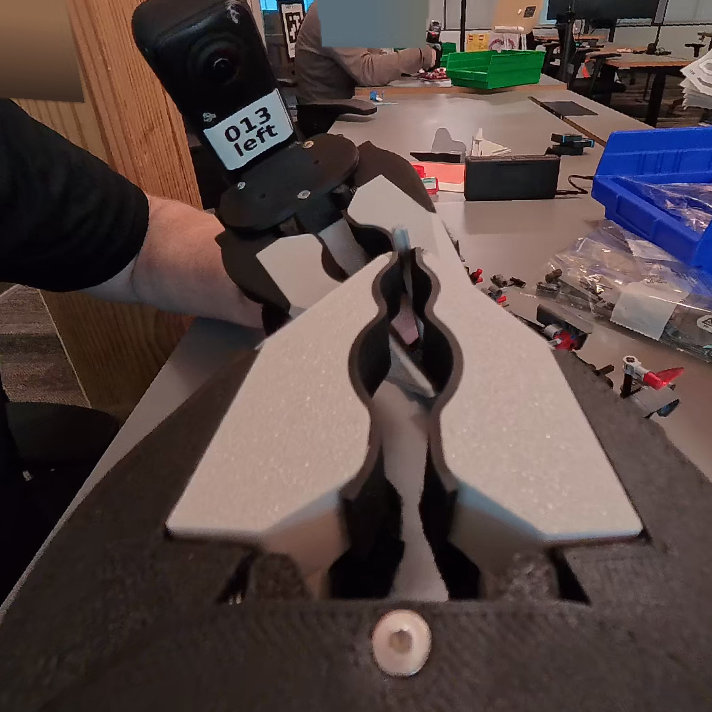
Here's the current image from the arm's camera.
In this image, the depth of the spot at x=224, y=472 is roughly 75 millimetres.
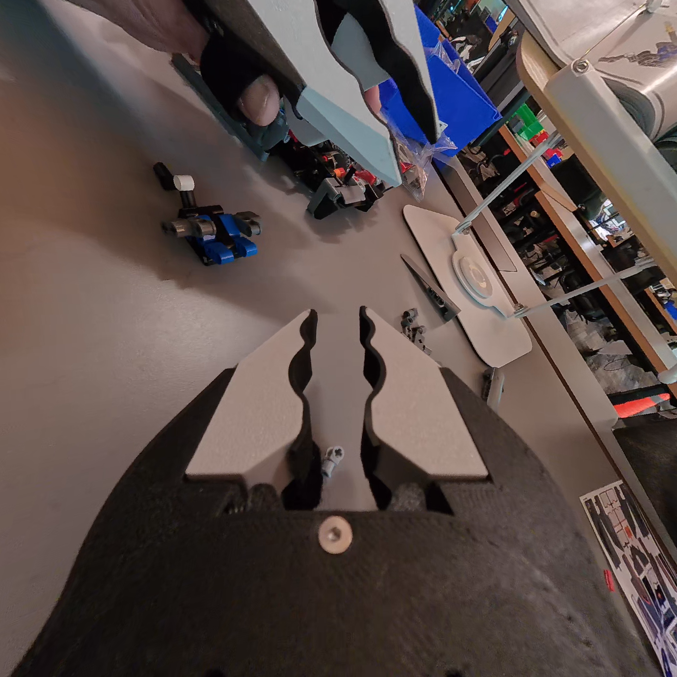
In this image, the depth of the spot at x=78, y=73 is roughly 172 millimetres.
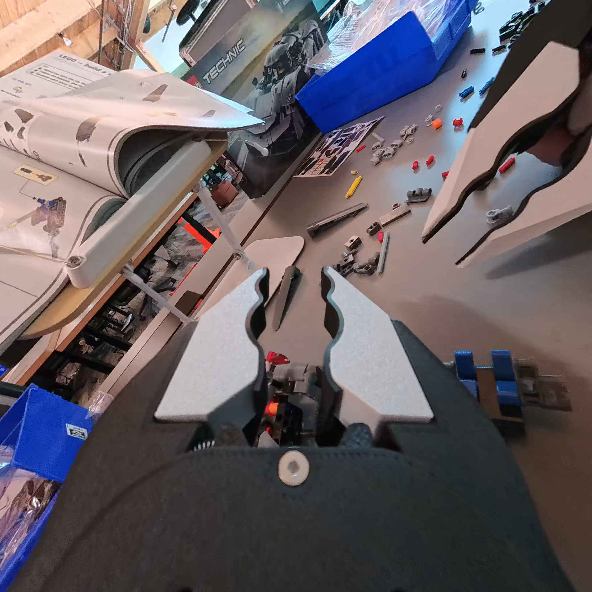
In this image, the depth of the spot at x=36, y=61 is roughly 347 millimetres.
